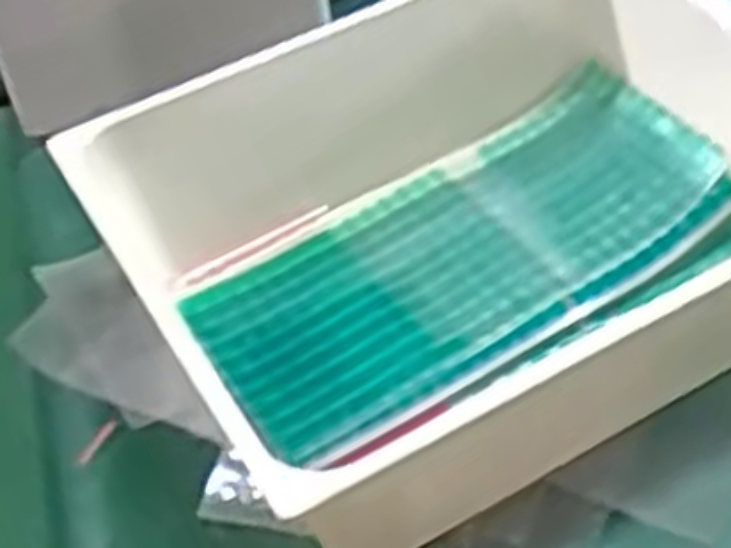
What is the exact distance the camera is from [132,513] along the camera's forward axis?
0.629 meters

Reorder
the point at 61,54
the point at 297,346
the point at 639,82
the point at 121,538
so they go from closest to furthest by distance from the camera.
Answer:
the point at 121,538, the point at 297,346, the point at 639,82, the point at 61,54

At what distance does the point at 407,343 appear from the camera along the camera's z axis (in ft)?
2.243

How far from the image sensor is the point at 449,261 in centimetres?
71.9

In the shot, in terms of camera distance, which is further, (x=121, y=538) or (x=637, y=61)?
(x=637, y=61)

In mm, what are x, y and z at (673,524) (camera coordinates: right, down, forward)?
(152, 124, 591)

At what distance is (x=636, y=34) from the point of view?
0.750 metres

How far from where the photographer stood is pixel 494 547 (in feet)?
1.965

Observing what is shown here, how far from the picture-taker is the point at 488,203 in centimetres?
74.7

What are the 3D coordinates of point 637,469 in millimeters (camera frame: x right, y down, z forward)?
(139, 100, 614)

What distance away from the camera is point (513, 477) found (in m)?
0.616

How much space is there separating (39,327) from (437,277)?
0.228 m

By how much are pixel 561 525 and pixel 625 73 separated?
1.015 ft

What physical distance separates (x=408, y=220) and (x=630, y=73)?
170mm

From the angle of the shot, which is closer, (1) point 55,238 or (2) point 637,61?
(2) point 637,61

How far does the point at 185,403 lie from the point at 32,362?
0.097 metres

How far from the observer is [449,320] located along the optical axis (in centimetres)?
69.3

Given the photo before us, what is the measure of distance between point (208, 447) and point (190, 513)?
0.058m

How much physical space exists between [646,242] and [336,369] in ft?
0.638

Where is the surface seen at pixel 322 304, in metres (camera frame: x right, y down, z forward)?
(-0.024, 0.017, 0.708)

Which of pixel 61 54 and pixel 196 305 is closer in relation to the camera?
pixel 196 305

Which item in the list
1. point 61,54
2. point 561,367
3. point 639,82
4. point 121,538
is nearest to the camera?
point 561,367

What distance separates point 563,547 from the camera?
0.594 meters
